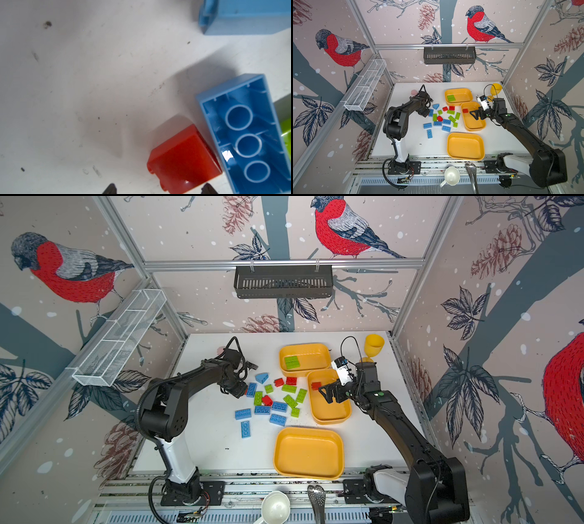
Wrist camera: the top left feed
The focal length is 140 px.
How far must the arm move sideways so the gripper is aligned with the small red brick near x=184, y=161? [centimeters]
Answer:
1.8 centimeters to the right
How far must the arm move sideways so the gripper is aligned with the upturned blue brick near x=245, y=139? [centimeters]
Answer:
5.1 centimeters to the right
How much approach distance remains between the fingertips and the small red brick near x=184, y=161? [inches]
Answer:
About 0.3 inches
